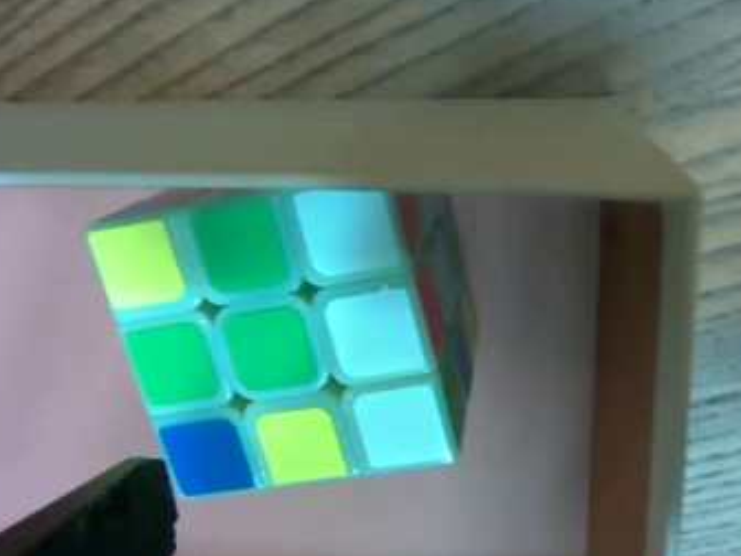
The TCP reaches the coloured puzzle cube after a tool-frame translation of 28 millimetres left, 12 millimetres up and 34 millimetres forward.
